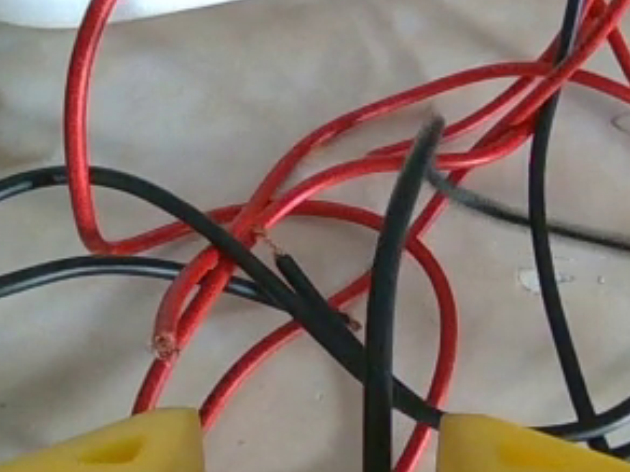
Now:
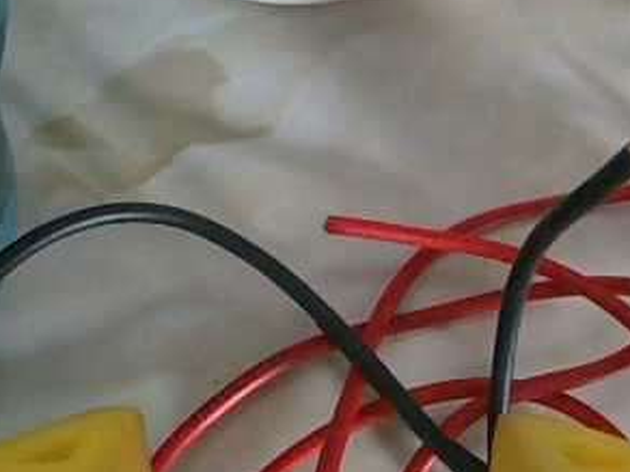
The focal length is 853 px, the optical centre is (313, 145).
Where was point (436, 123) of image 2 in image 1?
[213, 136]
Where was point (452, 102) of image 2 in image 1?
[228, 115]
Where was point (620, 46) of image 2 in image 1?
[384, 52]
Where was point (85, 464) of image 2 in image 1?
on the gripper
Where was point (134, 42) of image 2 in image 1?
out of view
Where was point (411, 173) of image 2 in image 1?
[189, 186]
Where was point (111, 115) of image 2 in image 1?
out of view
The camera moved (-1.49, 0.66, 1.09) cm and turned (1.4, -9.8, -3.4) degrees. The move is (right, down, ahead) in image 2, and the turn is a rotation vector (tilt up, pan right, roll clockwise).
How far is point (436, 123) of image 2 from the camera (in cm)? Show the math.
In image 1: (213, 136)
Lens distortion: small
Corrected for the turn = (213, 136) rotated by (-1.4, 9.8, 3.4) degrees = (359, 155)
Shift in x = 359 - 436 = -77 px
Pixels from centre = 359 - 313 = 46 px
Depth = (focal length · move right - pixels from centre · move ahead) / shift = (853 · (-1.49) - 46 · 1.09) / (-77) = (-1270.97 - 50.14) / (-77) = -1321.11 / (-77) = 17.2 cm
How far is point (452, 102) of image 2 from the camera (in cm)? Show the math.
In image 1: (228, 115)
Lens distortion: small
Corrected for the turn = (228, 115) rotated by (-1.4, 9.8, 3.4) degrees = (376, 135)
Shift in x = 376 - 452 = -76 px
Pixels from centre = 376 - 313 = 63 px
Depth = (focal length · move right - pixels from centre · move ahead) / shift = (853 · (-1.49) - 63 · 1.09) / (-76) = (-1270.97 - 68.67) / (-76) = -1339.64 / (-76) = 17.6 cm
